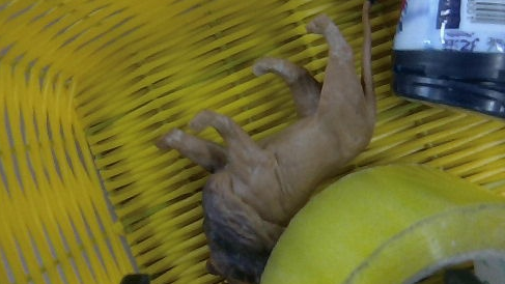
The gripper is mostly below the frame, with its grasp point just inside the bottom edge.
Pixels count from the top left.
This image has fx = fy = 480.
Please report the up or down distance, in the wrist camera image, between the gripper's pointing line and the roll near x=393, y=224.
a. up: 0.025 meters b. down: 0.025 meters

a.

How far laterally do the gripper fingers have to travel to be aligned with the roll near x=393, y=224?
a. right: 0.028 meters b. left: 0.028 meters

a.

